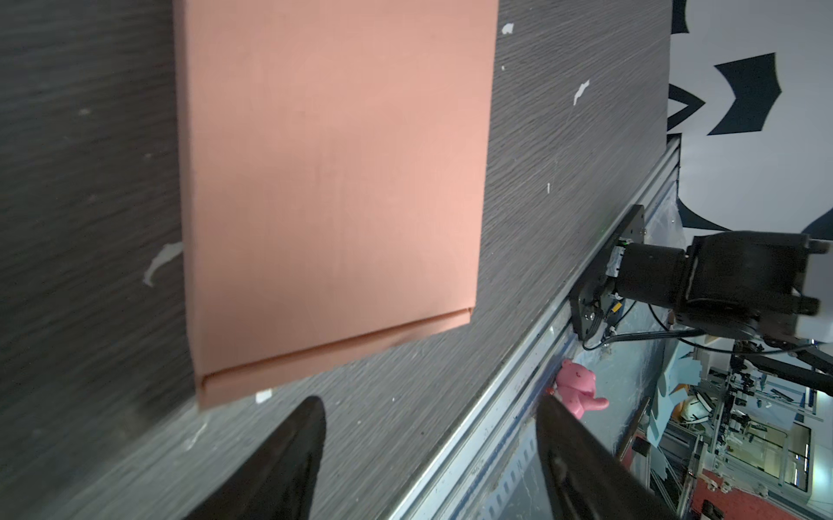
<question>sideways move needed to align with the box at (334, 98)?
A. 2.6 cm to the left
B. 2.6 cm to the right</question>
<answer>A. 2.6 cm to the left</answer>
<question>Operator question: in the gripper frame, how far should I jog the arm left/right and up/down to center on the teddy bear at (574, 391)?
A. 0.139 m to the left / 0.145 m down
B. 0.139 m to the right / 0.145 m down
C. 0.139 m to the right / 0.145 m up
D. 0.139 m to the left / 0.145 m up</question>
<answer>B. 0.139 m to the right / 0.145 m down</answer>
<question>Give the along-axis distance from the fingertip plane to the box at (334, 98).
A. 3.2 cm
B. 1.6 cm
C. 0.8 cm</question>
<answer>A. 3.2 cm</answer>
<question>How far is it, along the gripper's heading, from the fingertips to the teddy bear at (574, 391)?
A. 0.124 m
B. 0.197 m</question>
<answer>A. 0.124 m</answer>
